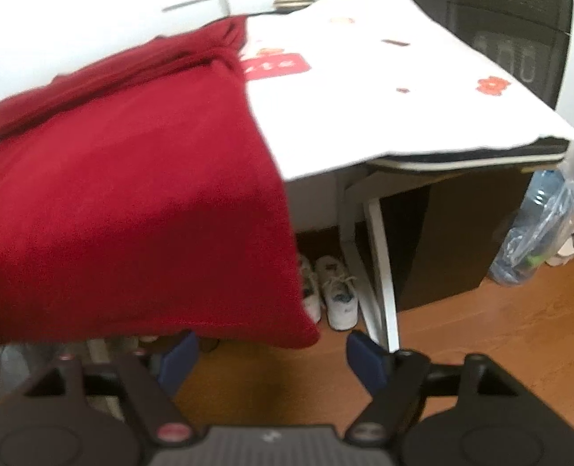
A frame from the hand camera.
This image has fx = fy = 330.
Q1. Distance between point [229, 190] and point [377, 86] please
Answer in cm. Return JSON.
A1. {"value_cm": 15.5}

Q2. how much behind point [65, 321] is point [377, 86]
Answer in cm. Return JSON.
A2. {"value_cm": 6.0}

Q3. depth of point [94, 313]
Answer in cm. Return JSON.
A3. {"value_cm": 17.3}

